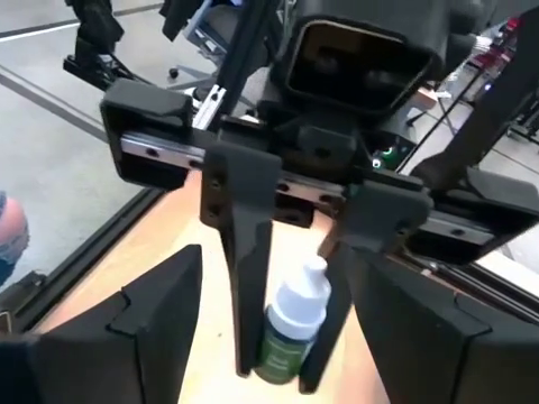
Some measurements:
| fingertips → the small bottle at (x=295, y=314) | 17 millimetres |
